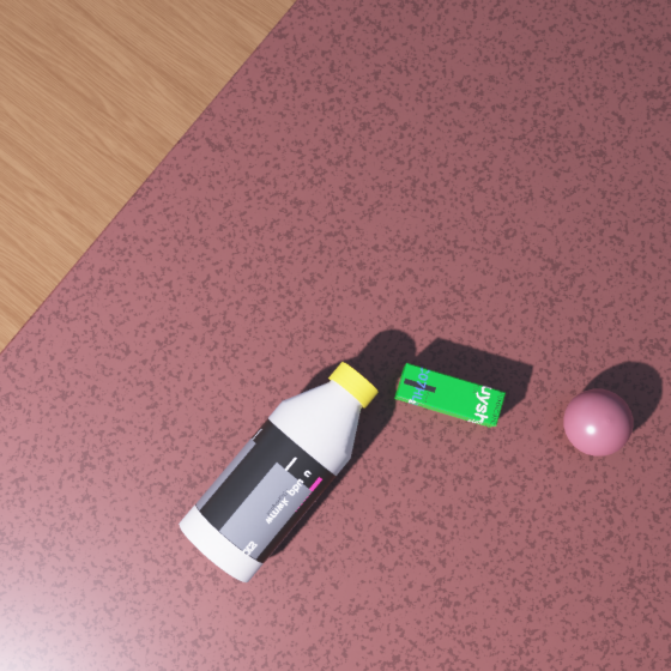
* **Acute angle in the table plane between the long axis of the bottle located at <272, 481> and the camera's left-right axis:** 50°
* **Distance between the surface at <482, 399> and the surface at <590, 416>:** 0.07m
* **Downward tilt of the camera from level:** 83°
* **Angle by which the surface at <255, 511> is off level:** 9°
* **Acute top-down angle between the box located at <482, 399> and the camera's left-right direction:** 17°
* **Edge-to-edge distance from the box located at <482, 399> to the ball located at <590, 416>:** 0.04m
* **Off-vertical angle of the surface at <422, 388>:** 90°
